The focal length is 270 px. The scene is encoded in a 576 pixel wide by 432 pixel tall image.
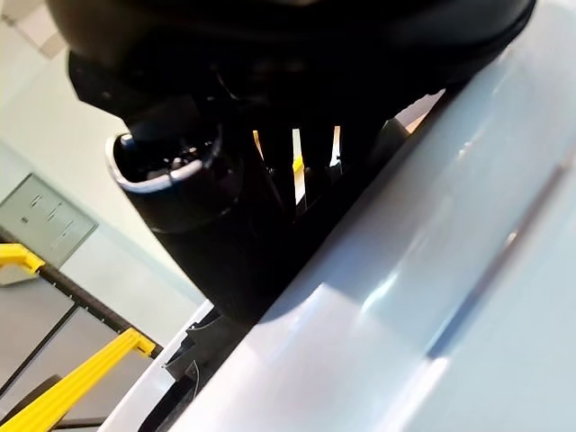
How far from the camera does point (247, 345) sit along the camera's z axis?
5.8 centimetres

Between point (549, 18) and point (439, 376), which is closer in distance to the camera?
point (439, 376)

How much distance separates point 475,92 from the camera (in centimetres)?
6.9

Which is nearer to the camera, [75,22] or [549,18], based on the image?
[75,22]

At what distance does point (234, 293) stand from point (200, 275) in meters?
0.010

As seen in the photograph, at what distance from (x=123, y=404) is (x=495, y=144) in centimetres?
43.5

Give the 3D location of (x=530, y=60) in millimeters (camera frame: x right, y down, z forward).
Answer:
(64, -44, 69)

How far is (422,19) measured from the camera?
0.046 m

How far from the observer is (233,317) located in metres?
0.075

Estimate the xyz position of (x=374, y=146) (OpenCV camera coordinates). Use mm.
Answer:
(28, -26, 86)

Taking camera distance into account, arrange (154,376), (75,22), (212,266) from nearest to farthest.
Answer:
1. (75,22)
2. (212,266)
3. (154,376)

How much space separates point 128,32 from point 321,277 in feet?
0.172

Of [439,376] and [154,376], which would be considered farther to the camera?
[154,376]

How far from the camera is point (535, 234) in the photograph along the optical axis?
0.046m

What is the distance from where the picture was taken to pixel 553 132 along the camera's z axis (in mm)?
61

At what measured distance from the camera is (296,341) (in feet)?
0.172

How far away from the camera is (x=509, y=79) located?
0.068 meters

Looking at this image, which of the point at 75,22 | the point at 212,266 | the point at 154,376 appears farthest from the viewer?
the point at 154,376

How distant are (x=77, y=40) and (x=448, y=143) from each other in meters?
0.074

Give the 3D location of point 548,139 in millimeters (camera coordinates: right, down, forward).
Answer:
(60, -20, 61)

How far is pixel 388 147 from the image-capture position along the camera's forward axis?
8.6 cm

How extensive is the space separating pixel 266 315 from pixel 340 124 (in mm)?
46

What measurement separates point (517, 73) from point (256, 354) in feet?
0.308
